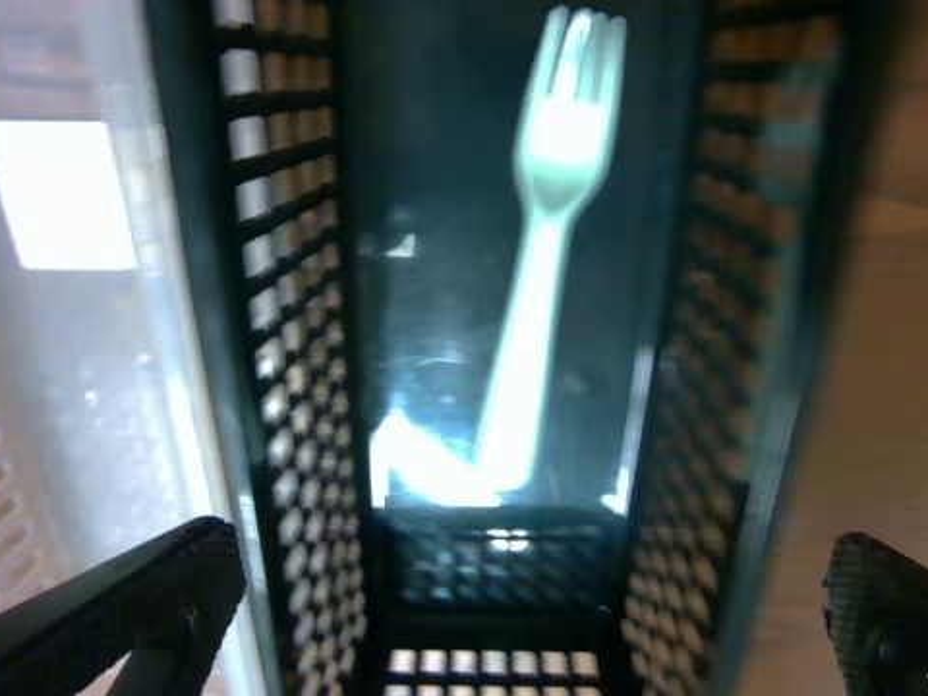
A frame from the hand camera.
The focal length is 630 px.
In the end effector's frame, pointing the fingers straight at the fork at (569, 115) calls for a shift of 1.2 cm right and 5.6 cm up.
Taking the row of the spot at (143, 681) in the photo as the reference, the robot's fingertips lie above it.
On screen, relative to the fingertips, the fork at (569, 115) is higher.
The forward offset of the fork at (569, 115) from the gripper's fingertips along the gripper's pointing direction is 13.1 cm.
